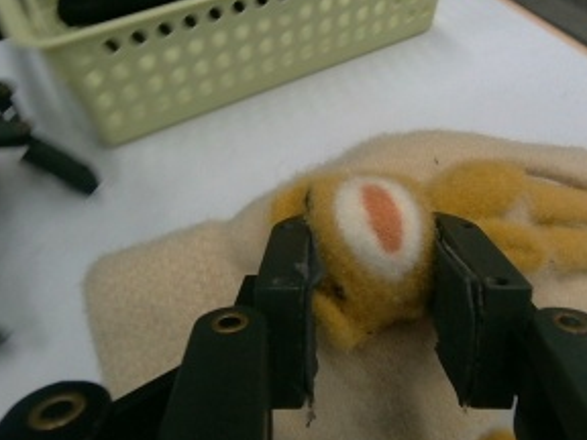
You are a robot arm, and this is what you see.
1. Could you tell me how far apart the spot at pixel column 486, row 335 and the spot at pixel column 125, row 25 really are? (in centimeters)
roughly 24.3 cm
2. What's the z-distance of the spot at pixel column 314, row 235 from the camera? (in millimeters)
roughly 91 mm
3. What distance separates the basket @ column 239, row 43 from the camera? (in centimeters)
roughly 28.6 cm
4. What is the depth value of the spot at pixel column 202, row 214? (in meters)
roughly 0.267 m
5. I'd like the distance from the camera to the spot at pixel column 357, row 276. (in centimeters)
roughly 8.5 cm
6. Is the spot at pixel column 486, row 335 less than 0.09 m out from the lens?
yes
